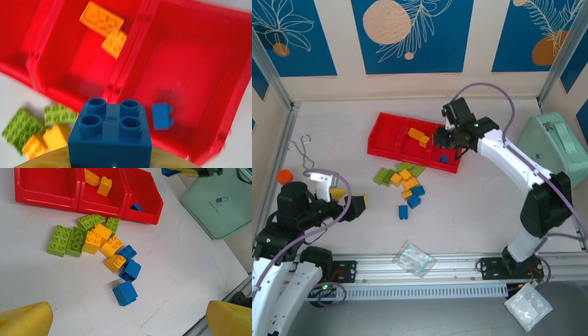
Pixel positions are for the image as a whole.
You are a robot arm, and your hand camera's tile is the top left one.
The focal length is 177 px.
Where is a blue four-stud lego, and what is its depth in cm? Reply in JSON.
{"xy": [110, 150], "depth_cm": 6.3}
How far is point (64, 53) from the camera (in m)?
0.279
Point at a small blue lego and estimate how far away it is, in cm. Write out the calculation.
Pixel: (162, 116)
Edges: (161, 103), (164, 130)
Size in the image = √((164 − 161)² + (130 − 103)²) = 27 px
True size ≈ 3.4 cm
Depth = focal length × true size ÷ size in the image = 177 × 3.4 ÷ 27 = 22.3 cm
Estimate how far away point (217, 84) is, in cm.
23.3
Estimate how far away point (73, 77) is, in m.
0.305
